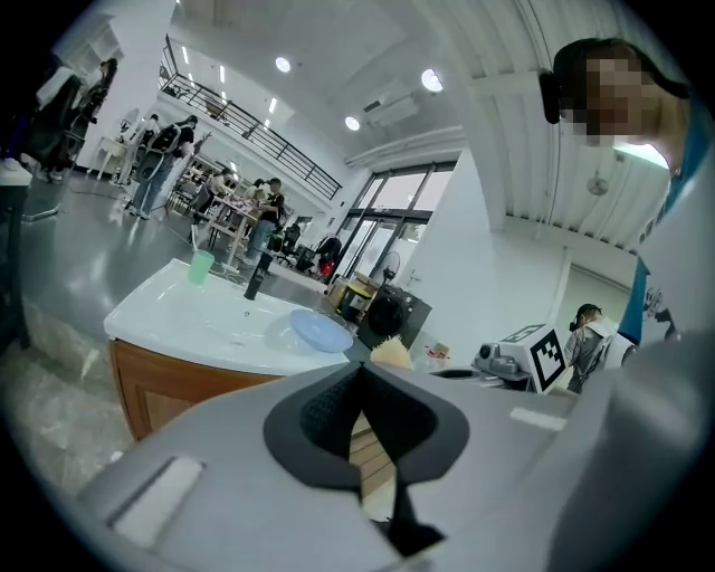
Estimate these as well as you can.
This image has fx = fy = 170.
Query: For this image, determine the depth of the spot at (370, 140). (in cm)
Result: 497.2
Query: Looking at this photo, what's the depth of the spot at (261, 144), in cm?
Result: 419.6
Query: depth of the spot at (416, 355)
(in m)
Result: 2.316
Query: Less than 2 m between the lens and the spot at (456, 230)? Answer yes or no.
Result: No.
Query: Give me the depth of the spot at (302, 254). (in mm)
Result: 5128
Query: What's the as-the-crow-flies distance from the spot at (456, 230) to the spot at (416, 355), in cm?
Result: 214.3
